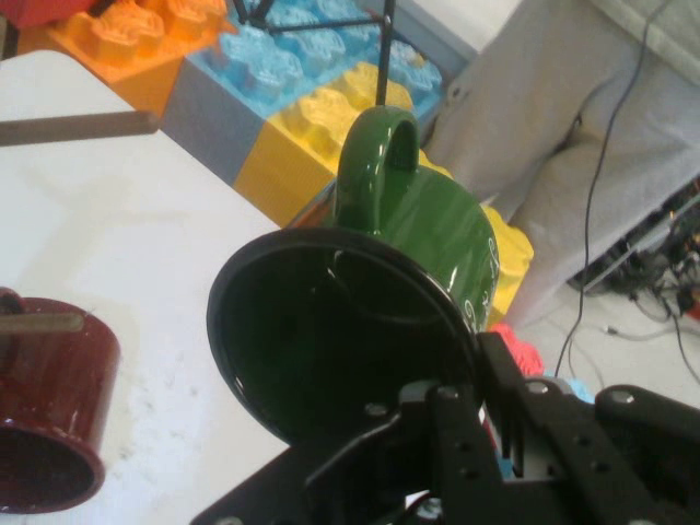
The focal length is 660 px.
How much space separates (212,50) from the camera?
3.246 ft

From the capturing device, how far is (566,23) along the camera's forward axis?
0.931 metres

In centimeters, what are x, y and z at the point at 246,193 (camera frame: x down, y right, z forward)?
(-11.1, -16.7, 106.3)

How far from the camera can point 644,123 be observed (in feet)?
3.156

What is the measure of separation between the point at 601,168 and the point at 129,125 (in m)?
0.909

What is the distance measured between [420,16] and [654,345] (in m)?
1.424

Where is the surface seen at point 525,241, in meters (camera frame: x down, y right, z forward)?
(-0.034, 0.286, 1.084)

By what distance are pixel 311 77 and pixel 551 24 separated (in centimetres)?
39.0

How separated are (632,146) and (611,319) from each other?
128.3 centimetres

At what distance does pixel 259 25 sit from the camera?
1.066 metres

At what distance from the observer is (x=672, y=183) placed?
102.0cm

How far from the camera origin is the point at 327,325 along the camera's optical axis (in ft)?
0.723

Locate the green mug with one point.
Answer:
(420, 224)

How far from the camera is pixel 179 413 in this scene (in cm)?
52.3

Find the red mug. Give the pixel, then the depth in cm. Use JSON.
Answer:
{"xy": [48, 400], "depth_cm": 36.2}

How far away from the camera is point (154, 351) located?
1.799ft

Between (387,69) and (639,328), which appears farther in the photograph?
(639,328)

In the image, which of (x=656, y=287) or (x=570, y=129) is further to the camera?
(x=656, y=287)

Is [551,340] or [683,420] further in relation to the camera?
[551,340]
